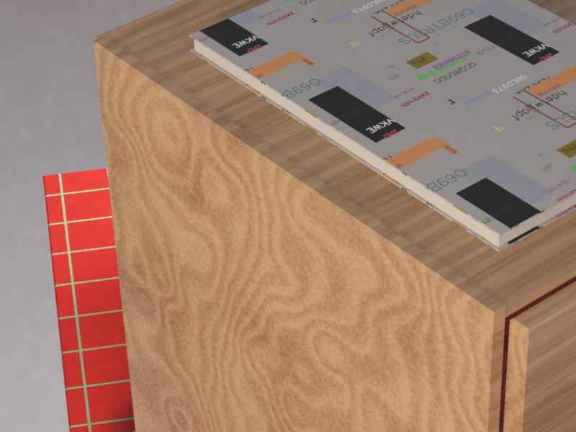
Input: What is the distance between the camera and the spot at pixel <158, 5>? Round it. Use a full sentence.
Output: Along the camera's viewing axis, the spot at pixel <158, 5> is 416 cm out.
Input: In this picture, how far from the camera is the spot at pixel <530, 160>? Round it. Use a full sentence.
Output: The camera sees the spot at pixel <530, 160> at a depth of 87 cm.
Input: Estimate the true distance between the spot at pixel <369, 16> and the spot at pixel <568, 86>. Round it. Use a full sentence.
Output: The segment joining the spot at pixel <369, 16> and the spot at pixel <568, 86> has a length of 13 cm.
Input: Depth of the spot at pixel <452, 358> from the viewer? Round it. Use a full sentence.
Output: The spot at pixel <452, 358> has a depth from the camera of 83 cm.
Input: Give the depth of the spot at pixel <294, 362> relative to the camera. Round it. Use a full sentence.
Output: The z-distance from the camera to the spot at pixel <294, 362> is 96 cm.
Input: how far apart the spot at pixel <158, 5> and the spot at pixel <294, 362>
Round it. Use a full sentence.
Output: The distance separating the spot at pixel <158, 5> and the spot at pixel <294, 362> is roughly 327 cm.
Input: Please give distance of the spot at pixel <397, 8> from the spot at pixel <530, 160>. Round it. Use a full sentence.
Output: Measured point to point, the spot at pixel <397, 8> and the spot at pixel <530, 160> are 16 cm apart.
